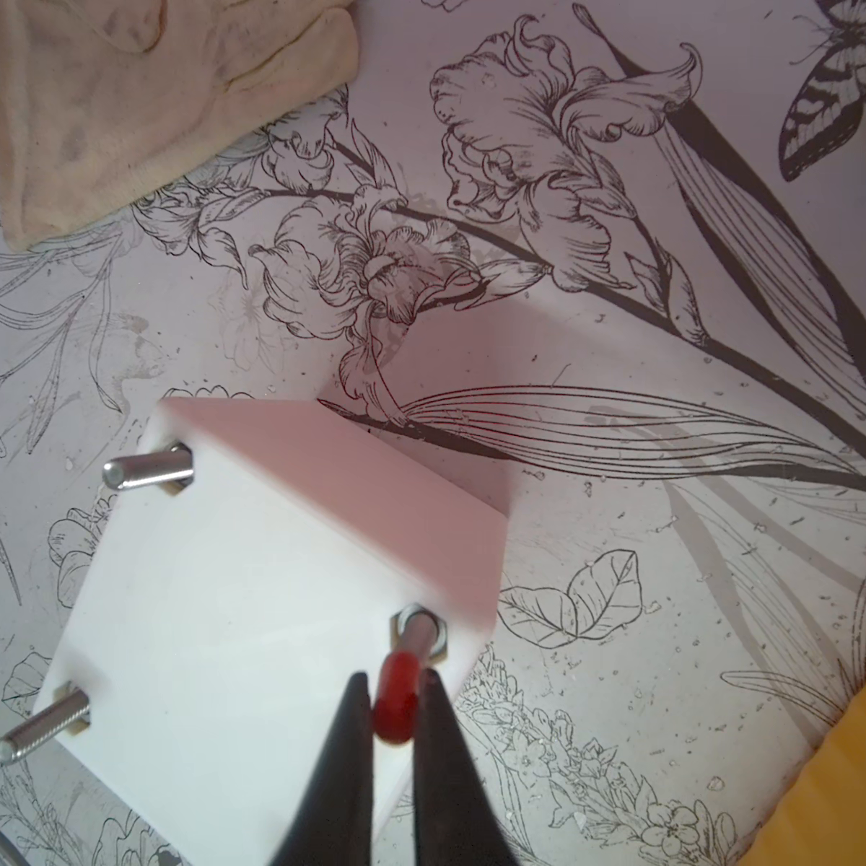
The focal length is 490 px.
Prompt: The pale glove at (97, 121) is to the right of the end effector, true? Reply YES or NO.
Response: NO.

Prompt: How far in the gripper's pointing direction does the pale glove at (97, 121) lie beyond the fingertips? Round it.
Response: Approximately 24 centimetres.

